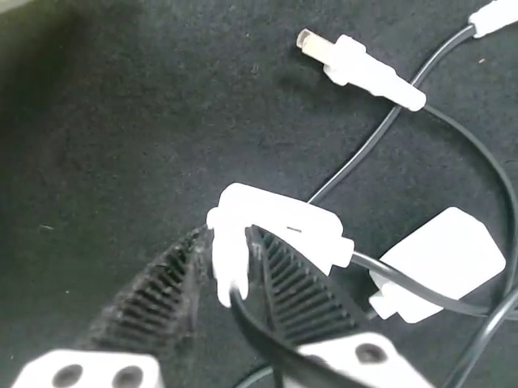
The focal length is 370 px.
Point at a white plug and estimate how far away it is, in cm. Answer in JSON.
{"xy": [346, 60], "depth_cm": 12.6}
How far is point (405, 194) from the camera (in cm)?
16.1
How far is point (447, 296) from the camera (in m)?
0.158
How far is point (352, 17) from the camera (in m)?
0.136
